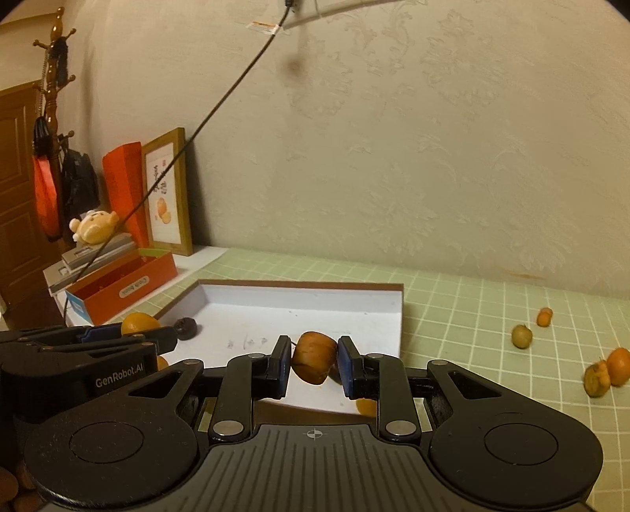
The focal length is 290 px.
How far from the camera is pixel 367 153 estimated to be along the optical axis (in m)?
0.476

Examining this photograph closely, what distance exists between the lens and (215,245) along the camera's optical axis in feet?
2.624

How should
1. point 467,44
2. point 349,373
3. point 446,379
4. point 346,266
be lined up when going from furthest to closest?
1. point 346,266
2. point 467,44
3. point 349,373
4. point 446,379

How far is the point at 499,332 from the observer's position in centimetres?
31.0

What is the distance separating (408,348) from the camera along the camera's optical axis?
32.2 centimetres

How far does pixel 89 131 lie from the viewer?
3.468 feet

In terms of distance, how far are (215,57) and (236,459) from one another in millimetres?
760

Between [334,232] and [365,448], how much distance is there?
1.765ft

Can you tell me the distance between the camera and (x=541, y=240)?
1.211 ft

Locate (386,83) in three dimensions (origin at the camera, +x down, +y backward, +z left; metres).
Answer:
(-0.307, -0.402, -0.118)

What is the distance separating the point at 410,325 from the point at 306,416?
19.9 centimetres

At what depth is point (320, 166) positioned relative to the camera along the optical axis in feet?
1.747

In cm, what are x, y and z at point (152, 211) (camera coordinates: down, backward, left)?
(-18.8, -80.7, 50.2)

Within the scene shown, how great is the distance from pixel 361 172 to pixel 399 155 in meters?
0.077

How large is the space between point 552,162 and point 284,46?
518mm

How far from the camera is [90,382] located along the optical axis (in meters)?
0.088

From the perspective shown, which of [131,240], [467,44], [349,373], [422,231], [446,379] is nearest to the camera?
[446,379]

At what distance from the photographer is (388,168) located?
0.469 metres

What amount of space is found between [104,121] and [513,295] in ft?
4.970

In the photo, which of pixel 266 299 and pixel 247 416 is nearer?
pixel 247 416

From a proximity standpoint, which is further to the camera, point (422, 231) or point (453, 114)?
point (422, 231)

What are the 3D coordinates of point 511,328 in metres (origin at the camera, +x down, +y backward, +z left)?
(0.072, -0.311, -0.252)

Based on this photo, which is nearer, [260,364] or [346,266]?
[260,364]
